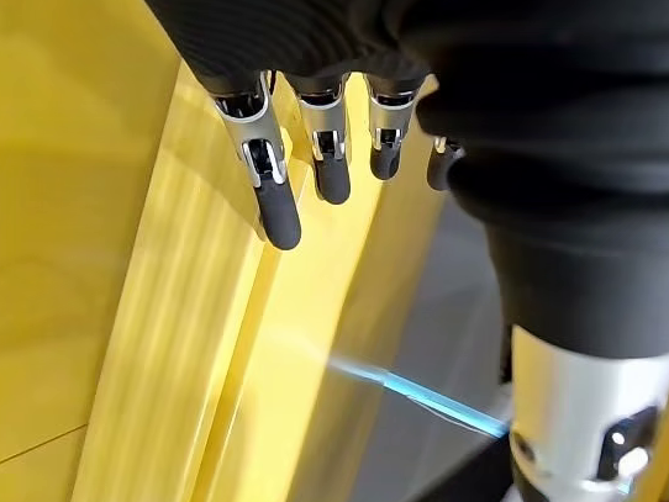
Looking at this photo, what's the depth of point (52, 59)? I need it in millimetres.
About 277 millimetres from the camera.

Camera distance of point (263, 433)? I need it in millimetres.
Close to 224 millimetres.

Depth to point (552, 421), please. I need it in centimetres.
Depth: 6.8 centimetres.

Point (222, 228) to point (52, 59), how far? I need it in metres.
Best guess: 0.224 metres.

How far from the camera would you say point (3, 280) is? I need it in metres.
0.289 metres from the camera.

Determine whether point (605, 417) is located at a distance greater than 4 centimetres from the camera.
yes

